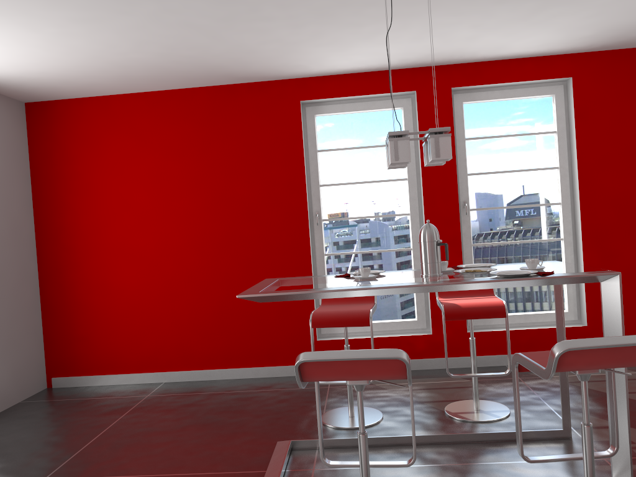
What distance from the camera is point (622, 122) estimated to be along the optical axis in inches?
181

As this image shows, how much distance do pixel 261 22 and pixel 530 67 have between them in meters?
2.45

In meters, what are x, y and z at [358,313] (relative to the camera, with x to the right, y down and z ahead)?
(0.26, 0.48, 3.49)

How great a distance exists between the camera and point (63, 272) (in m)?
4.99

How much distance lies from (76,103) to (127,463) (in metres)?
3.25

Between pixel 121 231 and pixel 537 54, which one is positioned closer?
pixel 537 54

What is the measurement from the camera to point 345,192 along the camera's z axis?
4915 mm

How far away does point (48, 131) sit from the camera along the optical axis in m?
4.97

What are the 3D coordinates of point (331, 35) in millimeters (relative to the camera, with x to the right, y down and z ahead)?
(92, -1398, 3797)

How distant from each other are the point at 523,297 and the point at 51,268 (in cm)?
423

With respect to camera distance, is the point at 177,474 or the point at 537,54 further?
the point at 537,54

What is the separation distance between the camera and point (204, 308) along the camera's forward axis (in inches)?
193

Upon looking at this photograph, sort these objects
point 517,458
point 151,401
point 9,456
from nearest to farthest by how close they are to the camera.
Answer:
1. point 517,458
2. point 9,456
3. point 151,401

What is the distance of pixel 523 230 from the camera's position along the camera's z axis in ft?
15.8

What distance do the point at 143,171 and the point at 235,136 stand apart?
891 millimetres

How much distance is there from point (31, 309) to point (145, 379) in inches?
46.3

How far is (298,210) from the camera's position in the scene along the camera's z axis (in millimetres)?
4823

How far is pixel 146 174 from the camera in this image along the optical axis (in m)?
4.92

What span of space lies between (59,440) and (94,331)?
1466 mm

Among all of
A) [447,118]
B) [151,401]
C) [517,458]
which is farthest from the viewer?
[447,118]

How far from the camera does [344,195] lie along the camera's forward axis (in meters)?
4.92

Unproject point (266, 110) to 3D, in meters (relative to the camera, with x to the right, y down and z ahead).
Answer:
(-0.45, -1.12, 4.82)
